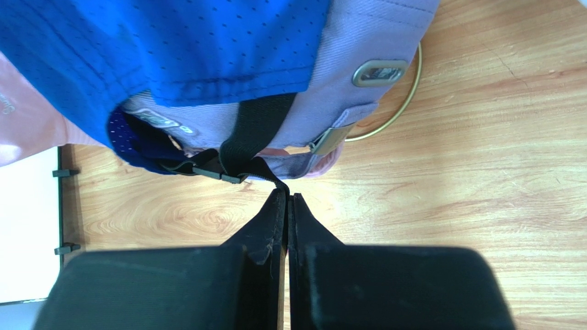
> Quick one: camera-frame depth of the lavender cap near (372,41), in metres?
0.092
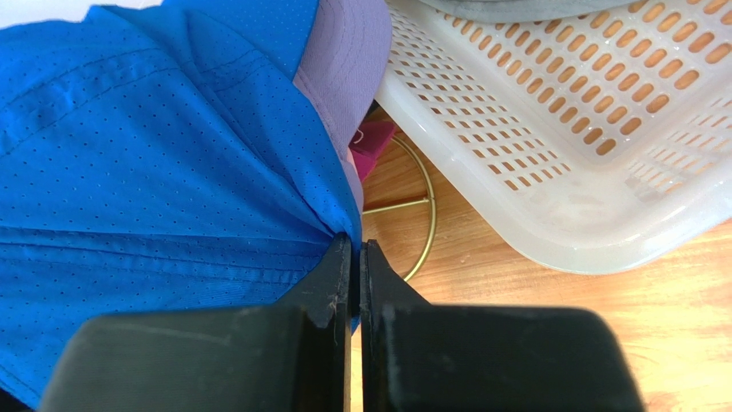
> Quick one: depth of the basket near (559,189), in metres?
0.180
